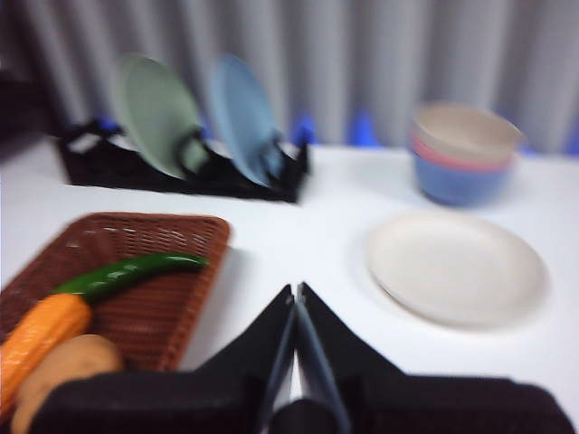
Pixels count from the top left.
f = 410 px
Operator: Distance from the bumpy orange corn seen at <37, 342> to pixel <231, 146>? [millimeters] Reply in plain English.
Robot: ~324 millimetres
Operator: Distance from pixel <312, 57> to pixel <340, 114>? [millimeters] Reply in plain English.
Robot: ~117 millimetres
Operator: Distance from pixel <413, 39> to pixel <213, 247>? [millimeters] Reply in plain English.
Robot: ~513 millimetres
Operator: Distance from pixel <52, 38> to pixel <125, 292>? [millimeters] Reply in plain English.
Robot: ~632 millimetres
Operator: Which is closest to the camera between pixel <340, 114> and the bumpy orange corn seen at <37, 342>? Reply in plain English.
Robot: The bumpy orange corn seen at <37, 342>, it seems.
